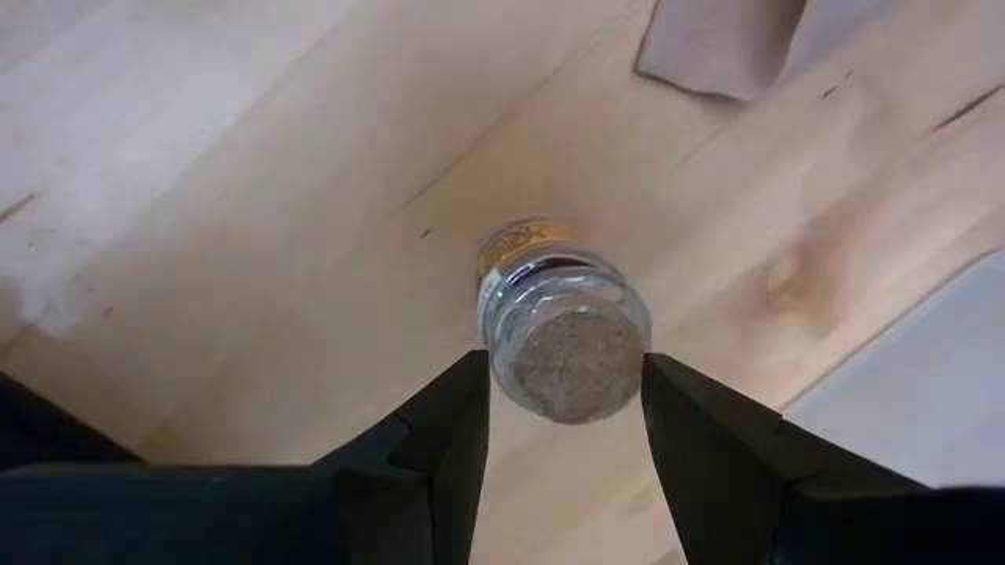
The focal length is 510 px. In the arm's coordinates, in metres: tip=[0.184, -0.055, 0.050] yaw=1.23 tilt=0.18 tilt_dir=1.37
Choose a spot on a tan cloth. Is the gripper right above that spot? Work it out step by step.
Tan cloth: pixel (727, 47)
Spot straight below the gripper: (554, 375)
Error right in the picture ≈ 0.062 m
Error up in the picture ≈ 0.071 m
Picture right, in the arm's axes = (cos(yaw), sin(yaw)) = (cos(1.23), sin(1.23)) = (0.334, 0.942)
Picture up, in the arm's axes = (-sin(yaw), cos(yaw)) = (-0.942, 0.334)
Move = error right × picture right + error up × picture up = 0.062 × (0.334, 0.942) + 0.071 × (-0.942, 0.334) = (-0.046, 0.082) m
Goal = tip + move = (0.184, -0.055) + (-0.046, 0.082) = (0.138, 0.027) m
Length of the move = √((-0.046)² + 0.082²) = 0.094 m
Lined up (within 0.02 m)? 0.094 ≥ 0.02, so no
